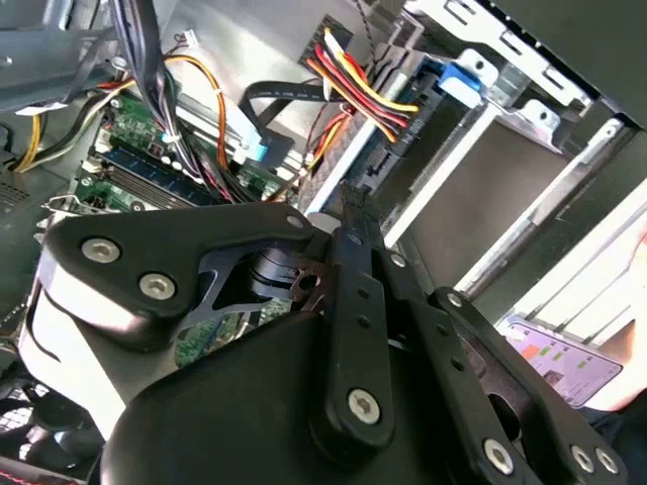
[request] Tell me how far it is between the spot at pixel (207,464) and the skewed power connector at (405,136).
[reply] It comes to 14.2 cm.
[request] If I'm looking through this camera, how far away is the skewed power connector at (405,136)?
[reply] 16.4 cm or so.
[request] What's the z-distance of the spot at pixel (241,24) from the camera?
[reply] It's roughly 28.7 cm from the lens.
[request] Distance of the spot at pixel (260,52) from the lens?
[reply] Close to 29.5 cm.
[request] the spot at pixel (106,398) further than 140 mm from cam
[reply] No
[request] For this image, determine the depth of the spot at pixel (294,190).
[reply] The spot at pixel (294,190) sits about 27.5 cm away.
